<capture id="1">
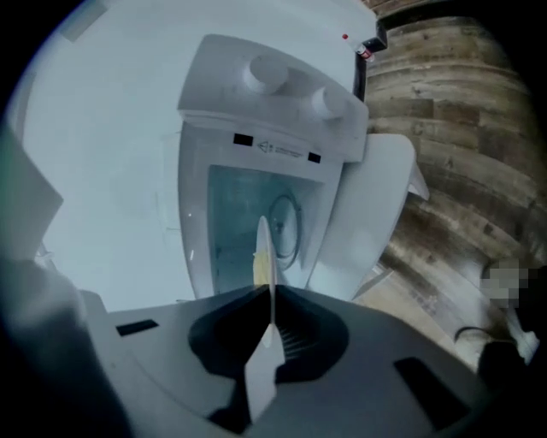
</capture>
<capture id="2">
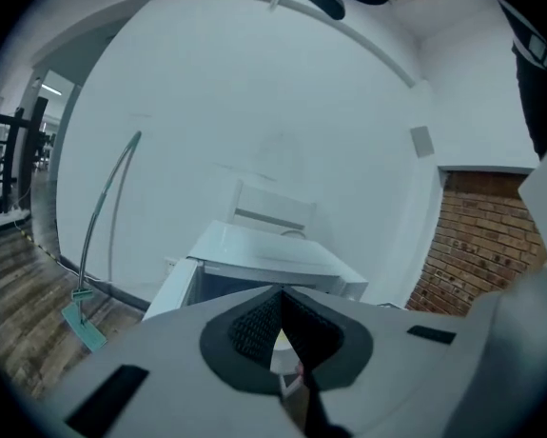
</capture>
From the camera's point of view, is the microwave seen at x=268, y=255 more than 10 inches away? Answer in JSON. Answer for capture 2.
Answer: {"answer": true}
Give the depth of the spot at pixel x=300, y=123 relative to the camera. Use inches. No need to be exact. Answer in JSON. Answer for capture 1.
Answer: {"answer_in": 5}
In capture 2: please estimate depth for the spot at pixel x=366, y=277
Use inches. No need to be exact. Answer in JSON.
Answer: {"answer_in": 31}
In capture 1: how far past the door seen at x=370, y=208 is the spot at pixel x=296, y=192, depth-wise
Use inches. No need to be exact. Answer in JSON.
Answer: {"answer_in": 4}
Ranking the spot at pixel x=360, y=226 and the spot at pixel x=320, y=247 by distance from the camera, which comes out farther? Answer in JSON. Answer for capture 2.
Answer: {"answer": "spot at pixel x=360, y=226"}
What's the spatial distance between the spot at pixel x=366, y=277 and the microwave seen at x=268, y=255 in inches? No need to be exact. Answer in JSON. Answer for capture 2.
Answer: {"answer_in": 32}
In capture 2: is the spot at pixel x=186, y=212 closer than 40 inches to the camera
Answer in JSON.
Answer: {"answer": true}
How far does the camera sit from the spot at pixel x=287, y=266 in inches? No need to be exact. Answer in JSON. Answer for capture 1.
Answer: {"answer_in": 12}
